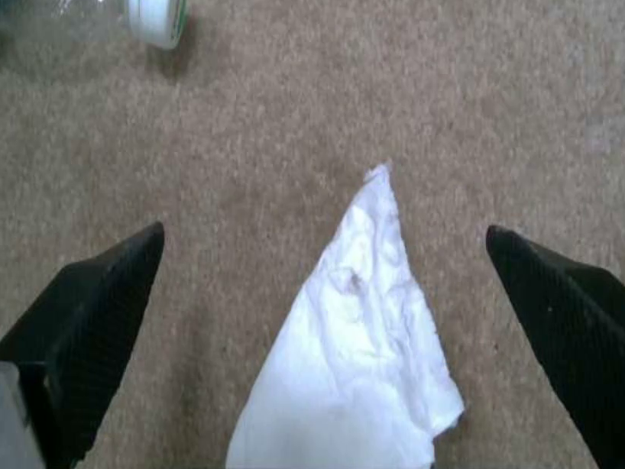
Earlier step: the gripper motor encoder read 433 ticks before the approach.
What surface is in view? It is a brown, speckled surface that looks like carpet.
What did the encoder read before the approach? 433 ticks
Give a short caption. Crumpled white item between gripper fingers
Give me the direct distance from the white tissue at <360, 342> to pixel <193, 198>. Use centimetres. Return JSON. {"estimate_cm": 8.9}
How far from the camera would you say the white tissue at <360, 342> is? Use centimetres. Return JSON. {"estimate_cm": 13.8}
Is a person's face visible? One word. No
